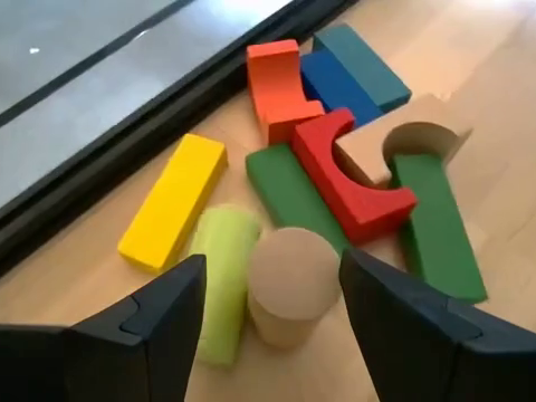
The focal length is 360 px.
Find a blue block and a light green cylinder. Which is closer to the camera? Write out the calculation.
Blue block: pixel (332, 87), depth ≈ 21.3 cm
Light green cylinder: pixel (228, 232), depth ≈ 15.7 cm
Depths: 15.7 < 21.3
Answer: light green cylinder
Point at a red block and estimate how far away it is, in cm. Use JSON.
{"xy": [370, 210], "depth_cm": 15.6}
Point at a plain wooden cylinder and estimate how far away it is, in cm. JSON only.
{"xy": [293, 278], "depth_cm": 11.2}
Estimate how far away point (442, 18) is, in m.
0.26
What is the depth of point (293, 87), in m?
0.21
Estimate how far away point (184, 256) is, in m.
0.18
